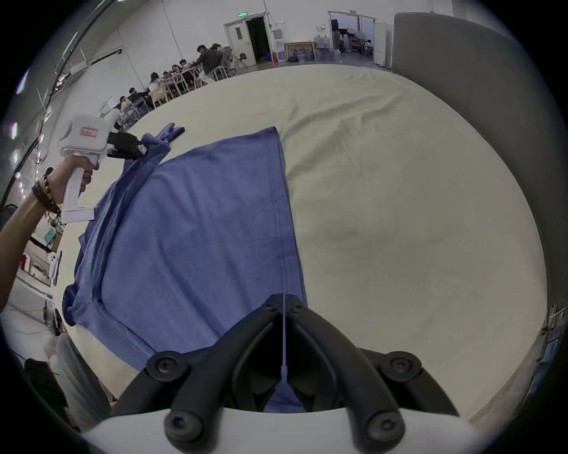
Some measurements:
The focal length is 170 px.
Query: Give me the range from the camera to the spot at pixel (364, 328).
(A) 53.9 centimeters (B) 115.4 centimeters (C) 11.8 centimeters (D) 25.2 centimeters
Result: C
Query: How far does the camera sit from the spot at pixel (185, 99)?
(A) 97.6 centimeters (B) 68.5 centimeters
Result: B
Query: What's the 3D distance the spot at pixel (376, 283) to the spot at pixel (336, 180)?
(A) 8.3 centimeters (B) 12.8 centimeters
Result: B
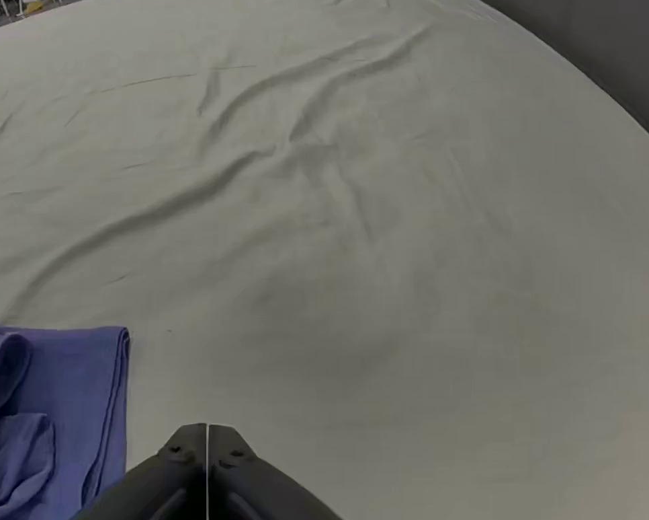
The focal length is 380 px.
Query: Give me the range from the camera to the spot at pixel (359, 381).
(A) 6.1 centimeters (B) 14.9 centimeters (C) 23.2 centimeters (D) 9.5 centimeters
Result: C
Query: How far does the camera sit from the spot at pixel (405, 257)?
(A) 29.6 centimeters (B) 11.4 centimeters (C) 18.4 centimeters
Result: A
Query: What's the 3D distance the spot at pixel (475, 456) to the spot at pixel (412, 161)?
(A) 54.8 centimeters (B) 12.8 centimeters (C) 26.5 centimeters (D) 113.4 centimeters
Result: C
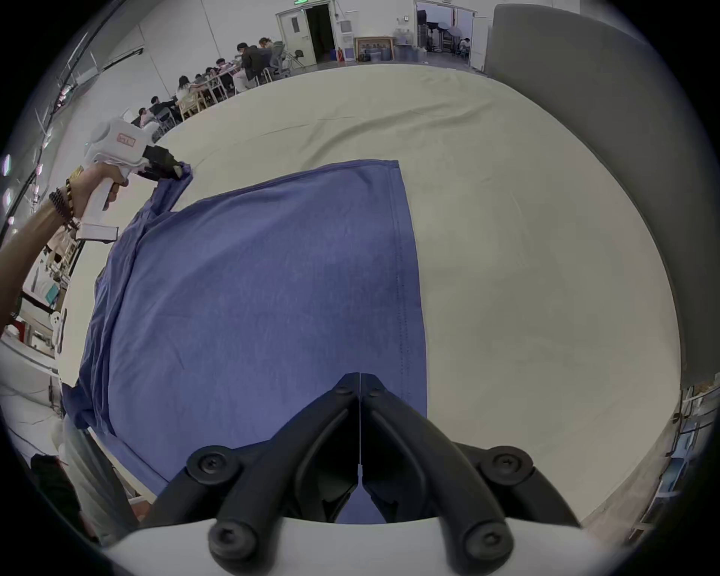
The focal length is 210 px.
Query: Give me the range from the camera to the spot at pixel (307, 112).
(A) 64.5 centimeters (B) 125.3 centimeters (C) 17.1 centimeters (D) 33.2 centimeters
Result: D
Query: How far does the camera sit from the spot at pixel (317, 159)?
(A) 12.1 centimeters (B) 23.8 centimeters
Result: B
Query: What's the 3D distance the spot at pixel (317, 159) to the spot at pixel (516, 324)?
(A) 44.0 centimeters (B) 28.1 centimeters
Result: B
